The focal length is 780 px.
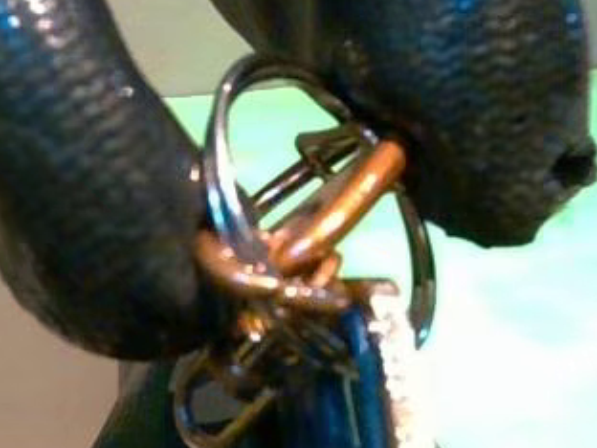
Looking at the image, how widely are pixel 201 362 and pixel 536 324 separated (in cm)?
41.6

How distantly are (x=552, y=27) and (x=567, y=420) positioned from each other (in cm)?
37.0

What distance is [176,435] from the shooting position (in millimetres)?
67

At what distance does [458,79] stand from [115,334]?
0.033 meters

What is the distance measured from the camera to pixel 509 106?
2.46 inches

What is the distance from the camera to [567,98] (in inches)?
2.53

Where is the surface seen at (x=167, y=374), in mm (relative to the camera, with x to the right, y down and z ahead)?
(-12, 14, 69)

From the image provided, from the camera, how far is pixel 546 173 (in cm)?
6.6

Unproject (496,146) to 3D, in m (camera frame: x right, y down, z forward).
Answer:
(0.015, -0.006, 0.063)

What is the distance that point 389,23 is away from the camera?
62 millimetres

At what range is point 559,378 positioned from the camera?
42.2 cm

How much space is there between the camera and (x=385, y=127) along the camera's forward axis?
2.58 inches

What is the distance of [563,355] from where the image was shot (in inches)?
17.29

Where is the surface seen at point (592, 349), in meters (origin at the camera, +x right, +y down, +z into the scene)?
(0.157, 0.069, 0.448)

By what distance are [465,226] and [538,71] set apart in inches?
0.53

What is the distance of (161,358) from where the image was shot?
6.0cm
